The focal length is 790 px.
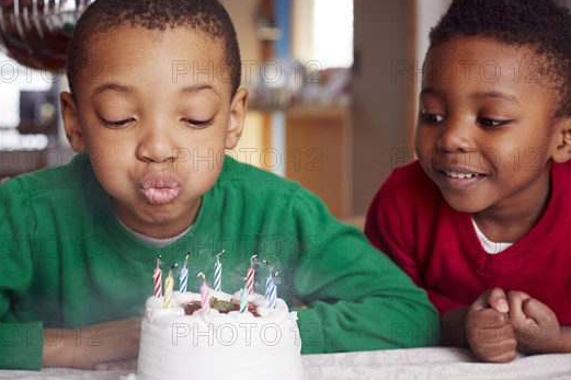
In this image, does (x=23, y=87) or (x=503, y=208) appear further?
(x=23, y=87)

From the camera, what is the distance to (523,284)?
120cm

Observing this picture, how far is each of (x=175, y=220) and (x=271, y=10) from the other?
16.4ft

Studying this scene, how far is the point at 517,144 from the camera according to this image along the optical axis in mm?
1082

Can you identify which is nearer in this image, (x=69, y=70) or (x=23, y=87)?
(x=69, y=70)

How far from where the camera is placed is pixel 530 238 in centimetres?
118

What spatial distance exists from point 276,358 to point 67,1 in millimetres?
846

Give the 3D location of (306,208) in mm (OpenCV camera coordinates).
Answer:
(30, 27, 1135)

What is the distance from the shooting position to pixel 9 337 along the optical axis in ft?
3.07

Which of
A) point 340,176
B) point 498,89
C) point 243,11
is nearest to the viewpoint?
point 498,89

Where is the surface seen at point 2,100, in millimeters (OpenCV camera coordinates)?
(-2320, -737, 6459)

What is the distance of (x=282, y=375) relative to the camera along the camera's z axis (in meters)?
0.67

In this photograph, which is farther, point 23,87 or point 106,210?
point 23,87

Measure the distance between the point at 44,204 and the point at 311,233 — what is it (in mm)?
374

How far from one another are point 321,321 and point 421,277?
325 millimetres

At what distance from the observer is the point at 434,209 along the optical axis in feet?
4.07

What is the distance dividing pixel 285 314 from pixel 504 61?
0.56 metres

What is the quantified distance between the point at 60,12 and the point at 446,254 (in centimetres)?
74

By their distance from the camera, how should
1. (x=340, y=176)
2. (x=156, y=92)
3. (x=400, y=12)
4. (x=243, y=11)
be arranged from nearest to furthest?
(x=156, y=92), (x=400, y=12), (x=340, y=176), (x=243, y=11)

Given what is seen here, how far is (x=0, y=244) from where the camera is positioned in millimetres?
1038

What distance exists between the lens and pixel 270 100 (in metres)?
4.68

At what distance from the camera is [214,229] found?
1132 mm

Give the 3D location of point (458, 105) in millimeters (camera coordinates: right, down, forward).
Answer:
(235, -114, 1071)
